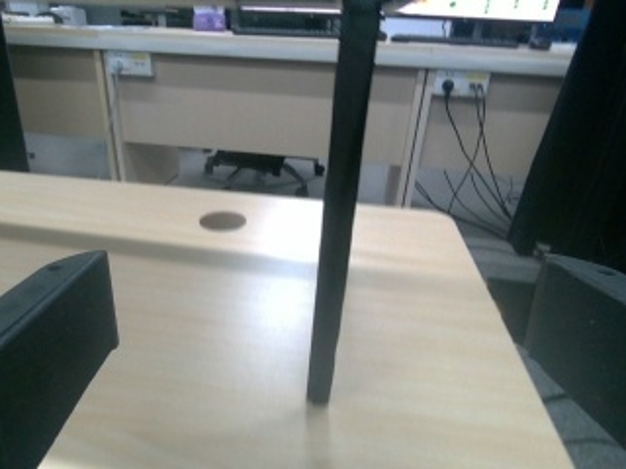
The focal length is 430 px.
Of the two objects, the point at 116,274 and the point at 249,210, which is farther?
the point at 249,210

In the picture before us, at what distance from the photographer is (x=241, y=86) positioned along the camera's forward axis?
1.55m

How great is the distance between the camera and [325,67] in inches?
58.36

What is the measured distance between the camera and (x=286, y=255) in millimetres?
389

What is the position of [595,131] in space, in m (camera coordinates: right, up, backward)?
(0.726, 0.265, -1.154)

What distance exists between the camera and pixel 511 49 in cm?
150.5

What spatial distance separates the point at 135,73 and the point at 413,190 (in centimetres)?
116.0

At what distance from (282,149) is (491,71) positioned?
75.4 centimetres

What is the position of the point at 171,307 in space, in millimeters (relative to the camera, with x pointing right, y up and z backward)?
(-105, -54, -307)

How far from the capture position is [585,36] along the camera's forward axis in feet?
3.55

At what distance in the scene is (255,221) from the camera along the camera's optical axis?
1.469 feet

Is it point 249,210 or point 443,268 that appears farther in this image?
point 249,210

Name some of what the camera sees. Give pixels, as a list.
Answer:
- black shelf leg (339, 196)

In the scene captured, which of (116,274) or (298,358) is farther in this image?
(116,274)

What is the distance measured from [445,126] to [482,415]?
4.627 feet

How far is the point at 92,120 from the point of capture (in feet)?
5.51

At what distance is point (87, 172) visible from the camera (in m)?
2.29

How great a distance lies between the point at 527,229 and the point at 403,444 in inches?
48.80
